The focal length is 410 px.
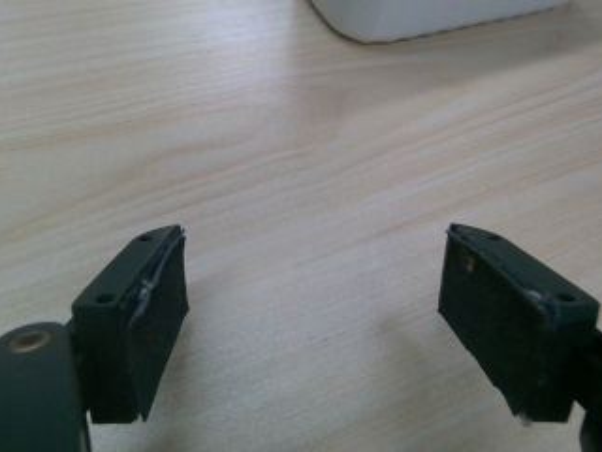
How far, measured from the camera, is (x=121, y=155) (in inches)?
5.29

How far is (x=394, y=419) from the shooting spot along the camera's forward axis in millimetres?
106

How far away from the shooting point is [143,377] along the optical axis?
0.231 ft

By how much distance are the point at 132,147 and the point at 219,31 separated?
70mm

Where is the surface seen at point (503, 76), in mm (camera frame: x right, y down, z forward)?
(87, -65, 182)

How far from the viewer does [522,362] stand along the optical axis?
7.5 cm

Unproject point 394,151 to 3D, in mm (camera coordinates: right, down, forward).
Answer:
(34, -27, 152)

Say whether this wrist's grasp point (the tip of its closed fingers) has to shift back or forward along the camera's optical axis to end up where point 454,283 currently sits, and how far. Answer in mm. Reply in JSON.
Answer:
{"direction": "back", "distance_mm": 19}

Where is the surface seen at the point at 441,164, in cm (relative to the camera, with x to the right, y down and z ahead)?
(5.1, -2.2, 15.2)

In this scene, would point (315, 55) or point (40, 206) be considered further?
point (315, 55)

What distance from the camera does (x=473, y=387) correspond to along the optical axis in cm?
11.4

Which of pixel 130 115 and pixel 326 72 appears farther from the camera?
pixel 326 72

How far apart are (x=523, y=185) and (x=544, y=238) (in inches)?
0.84

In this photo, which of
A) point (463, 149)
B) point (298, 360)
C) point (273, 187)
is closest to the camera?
point (298, 360)

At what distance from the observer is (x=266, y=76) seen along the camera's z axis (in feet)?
0.530

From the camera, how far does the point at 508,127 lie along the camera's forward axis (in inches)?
6.55

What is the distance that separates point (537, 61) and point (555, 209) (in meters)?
0.083

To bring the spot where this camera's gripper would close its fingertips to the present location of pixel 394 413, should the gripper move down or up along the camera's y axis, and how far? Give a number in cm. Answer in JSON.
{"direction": "down", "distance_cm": 4.1}

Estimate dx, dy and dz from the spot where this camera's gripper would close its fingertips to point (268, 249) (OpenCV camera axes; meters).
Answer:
(-0.012, 0.000, 0.011)

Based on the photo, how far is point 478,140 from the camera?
0.527 ft

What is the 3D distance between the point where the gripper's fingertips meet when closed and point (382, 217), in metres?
0.035

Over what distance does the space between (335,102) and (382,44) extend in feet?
0.146

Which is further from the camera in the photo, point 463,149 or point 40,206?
point 463,149

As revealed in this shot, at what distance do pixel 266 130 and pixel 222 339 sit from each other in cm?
7.6

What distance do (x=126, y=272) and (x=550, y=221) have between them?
0.456ft

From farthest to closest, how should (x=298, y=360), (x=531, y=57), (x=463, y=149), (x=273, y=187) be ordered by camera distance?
(x=531, y=57) → (x=463, y=149) → (x=273, y=187) → (x=298, y=360)

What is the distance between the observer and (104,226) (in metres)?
0.121
